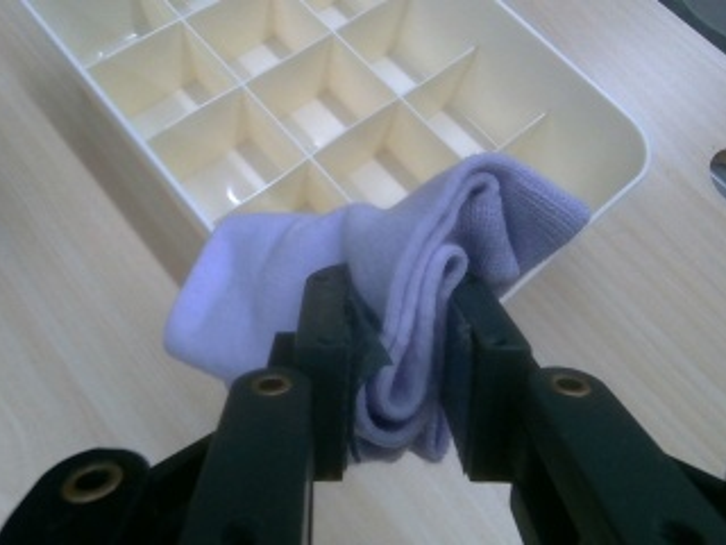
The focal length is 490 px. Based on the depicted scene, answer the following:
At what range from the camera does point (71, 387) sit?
0.245 meters

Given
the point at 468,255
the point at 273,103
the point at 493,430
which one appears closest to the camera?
the point at 493,430

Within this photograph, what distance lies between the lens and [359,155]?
0.952 feet

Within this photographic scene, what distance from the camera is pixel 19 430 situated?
236mm

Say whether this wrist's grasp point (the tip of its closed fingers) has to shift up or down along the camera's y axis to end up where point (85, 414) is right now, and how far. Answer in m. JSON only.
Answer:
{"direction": "down", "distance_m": 0.063}

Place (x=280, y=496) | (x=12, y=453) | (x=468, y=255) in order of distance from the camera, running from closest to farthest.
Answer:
1. (x=280, y=496)
2. (x=468, y=255)
3. (x=12, y=453)

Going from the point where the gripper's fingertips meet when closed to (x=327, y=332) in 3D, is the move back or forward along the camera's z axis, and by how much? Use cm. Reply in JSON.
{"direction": "back", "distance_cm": 3.7}

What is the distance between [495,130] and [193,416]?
0.799ft

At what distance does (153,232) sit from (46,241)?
0.192 ft

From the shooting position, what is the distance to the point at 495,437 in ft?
0.254

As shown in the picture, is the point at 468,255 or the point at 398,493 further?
the point at 398,493

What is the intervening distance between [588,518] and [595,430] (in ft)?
0.041

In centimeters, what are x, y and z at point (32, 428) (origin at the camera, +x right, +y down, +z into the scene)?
(-16.5, 7.8, 23.7)

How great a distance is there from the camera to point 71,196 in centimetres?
27.9

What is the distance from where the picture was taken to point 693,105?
348mm

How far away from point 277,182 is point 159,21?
0.491 ft

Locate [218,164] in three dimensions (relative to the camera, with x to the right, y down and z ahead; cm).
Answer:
(-8.7, -6.5, 29.4)

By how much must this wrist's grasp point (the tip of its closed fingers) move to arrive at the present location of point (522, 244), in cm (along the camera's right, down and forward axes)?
(2.6, -1.4, -1.6)

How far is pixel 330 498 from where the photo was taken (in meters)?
0.243

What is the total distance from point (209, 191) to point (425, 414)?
9.15 inches

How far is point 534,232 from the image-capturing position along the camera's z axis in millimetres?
94

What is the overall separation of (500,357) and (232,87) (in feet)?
0.821

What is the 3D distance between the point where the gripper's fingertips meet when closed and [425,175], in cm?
19.8

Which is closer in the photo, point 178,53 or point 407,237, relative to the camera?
point 407,237

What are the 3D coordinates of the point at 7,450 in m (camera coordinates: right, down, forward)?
(-0.175, 0.088, 0.233)

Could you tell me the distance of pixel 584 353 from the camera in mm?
282

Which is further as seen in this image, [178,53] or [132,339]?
[178,53]
